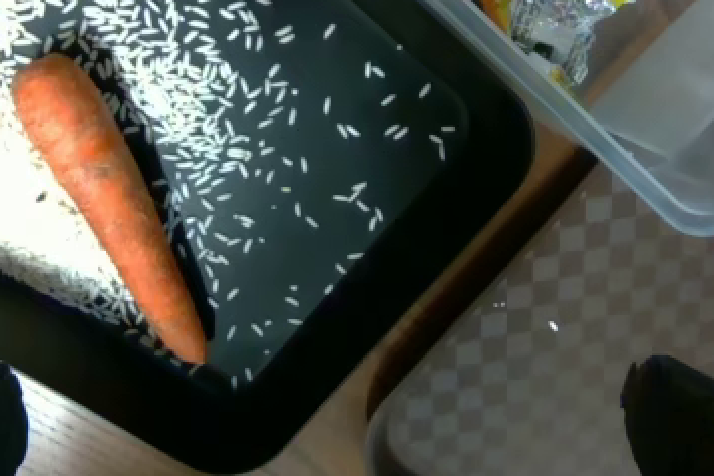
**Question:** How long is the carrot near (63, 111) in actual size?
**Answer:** roughly 0.131 m

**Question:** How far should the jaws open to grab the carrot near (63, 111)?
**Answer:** roughly 0.024 m

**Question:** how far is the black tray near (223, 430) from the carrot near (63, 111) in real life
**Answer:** roughly 0.150 m

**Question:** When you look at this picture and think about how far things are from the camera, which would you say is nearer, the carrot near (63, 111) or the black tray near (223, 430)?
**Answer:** the carrot

